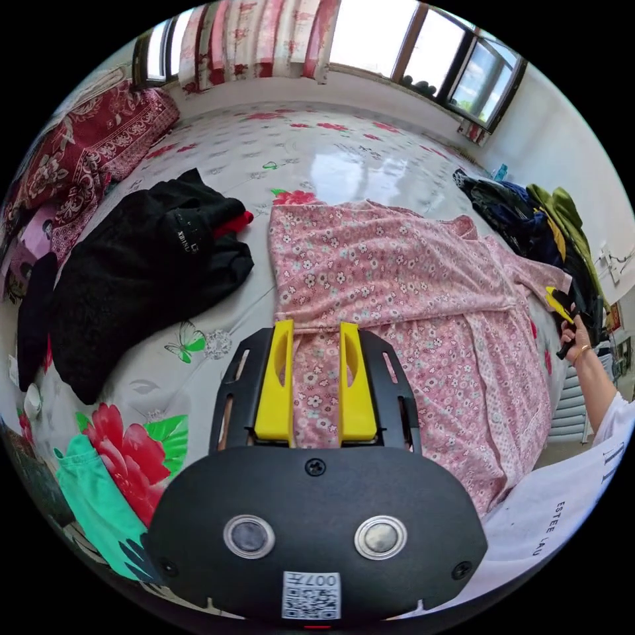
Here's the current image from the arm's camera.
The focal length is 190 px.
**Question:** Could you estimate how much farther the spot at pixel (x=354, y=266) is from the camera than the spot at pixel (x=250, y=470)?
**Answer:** 22.8 centimeters

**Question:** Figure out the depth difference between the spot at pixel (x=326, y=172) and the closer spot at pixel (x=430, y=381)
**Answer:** 18.2 centimeters

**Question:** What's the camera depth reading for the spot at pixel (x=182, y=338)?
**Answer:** 22.0 centimeters

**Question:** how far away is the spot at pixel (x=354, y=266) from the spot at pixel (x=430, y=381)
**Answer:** 21.1 centimeters

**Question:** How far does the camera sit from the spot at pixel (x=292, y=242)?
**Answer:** 28.5 centimeters

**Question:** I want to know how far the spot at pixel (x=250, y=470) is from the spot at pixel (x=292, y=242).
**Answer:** 30.1 centimeters

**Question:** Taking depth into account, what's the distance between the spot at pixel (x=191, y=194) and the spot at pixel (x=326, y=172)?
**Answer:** 37.2 centimeters

